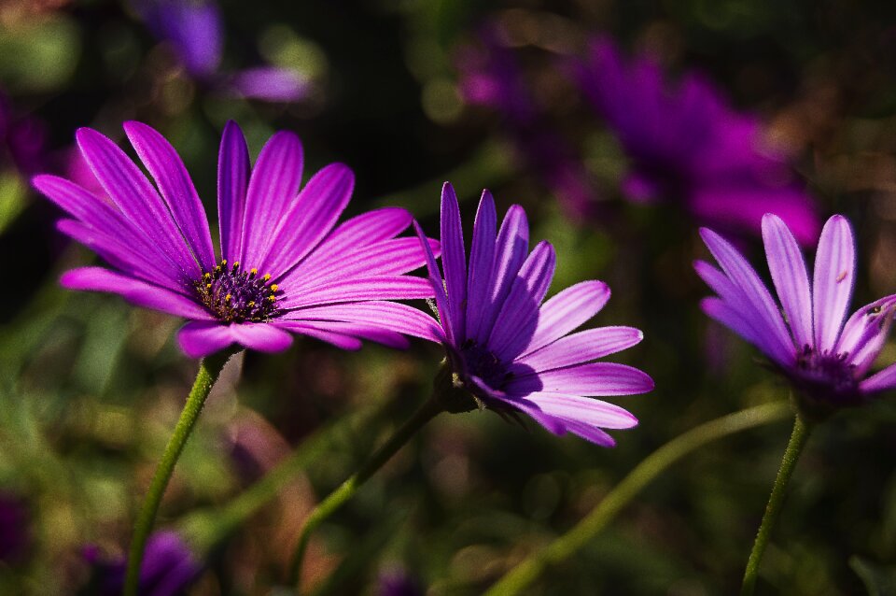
- which is bigger between the purple daisy flower @ 255,245 and the narrow pink petal @ 453,261
- the purple daisy flower
- how far is it the narrow pink petal @ 453,261 to the flower disc florets @ 238,294
- 3.8 cm
- Tell me the actual length of the flower disc florets @ 238,294.
- 1.3 cm
